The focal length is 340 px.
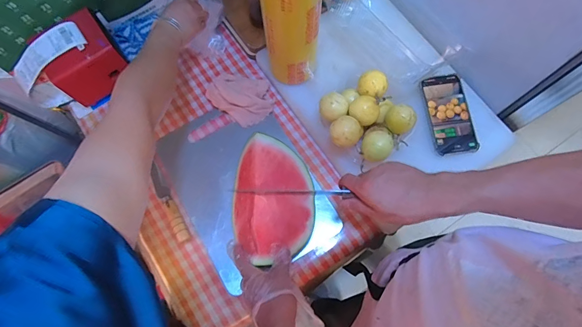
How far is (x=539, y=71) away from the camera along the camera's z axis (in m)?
0.552

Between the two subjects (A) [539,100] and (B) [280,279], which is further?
(A) [539,100]

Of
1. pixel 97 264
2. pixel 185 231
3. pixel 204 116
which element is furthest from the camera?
pixel 204 116

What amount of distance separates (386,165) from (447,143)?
216 millimetres

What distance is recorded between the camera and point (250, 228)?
0.529m

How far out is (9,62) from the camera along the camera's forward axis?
65.4cm

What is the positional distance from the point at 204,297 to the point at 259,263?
16.6 cm

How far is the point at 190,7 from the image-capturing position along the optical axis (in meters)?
0.617

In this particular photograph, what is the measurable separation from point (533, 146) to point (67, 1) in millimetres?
1711

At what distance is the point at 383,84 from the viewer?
0.580m

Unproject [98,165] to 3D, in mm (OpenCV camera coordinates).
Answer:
(-210, 2, 372)

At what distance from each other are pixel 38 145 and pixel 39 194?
0.252 meters

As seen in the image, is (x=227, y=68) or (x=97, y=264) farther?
(x=227, y=68)

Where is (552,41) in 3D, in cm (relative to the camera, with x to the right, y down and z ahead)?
(39.2, -18.3, 51.1)

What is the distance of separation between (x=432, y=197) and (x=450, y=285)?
115 mm

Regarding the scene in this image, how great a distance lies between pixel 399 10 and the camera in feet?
2.350

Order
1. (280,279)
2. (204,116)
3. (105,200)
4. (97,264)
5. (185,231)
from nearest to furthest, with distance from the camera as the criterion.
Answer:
(97,264)
(105,200)
(280,279)
(185,231)
(204,116)

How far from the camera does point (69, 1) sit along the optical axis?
63.0 cm

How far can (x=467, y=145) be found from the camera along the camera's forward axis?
616 mm

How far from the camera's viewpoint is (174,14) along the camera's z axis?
59.9 centimetres

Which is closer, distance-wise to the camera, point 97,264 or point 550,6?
point 97,264

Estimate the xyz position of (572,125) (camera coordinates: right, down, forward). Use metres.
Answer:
(1.229, -0.168, 1.491)

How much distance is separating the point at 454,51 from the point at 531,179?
35.6 centimetres
